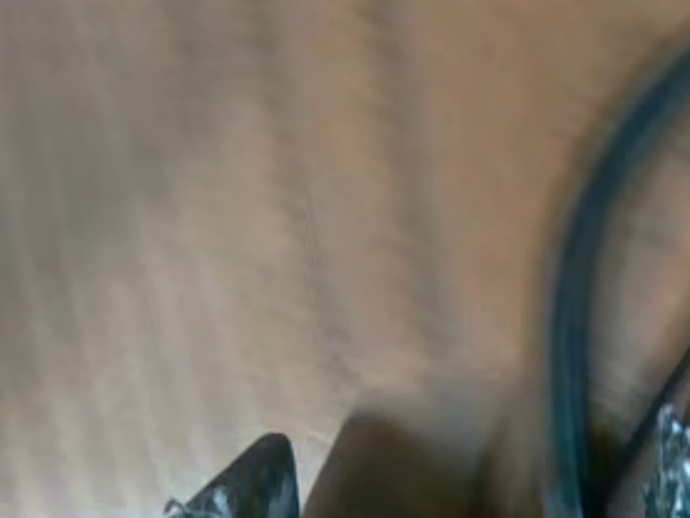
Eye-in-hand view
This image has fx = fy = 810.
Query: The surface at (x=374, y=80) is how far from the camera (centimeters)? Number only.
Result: 11.9
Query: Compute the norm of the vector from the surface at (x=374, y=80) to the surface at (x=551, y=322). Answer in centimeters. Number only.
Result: 4.4
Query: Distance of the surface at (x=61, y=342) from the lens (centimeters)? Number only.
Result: 12.1
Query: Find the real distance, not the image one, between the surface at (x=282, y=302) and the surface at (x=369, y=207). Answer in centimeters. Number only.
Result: 1.8
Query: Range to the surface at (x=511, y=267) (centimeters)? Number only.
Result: 10.7
